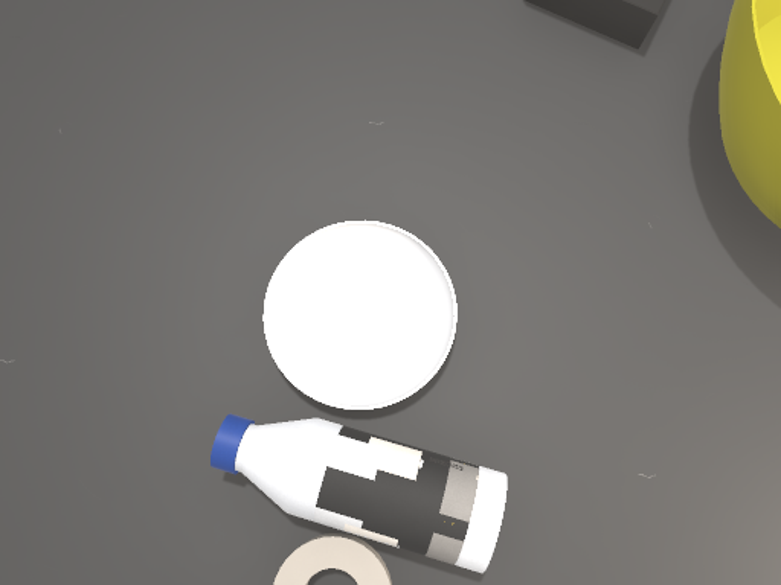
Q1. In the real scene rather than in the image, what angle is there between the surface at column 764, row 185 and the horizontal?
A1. 71°

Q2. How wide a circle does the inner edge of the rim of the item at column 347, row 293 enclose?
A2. 11.0 cm

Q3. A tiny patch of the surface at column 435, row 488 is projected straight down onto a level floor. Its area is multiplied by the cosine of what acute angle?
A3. 20°

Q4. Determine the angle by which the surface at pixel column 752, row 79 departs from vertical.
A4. 6°

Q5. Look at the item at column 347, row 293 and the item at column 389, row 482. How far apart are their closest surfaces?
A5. 1.0 cm

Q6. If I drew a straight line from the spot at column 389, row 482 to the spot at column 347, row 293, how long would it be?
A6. 12.2 cm

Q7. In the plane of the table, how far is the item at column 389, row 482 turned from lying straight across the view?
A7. 16°

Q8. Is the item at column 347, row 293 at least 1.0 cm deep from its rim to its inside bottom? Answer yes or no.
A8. yes

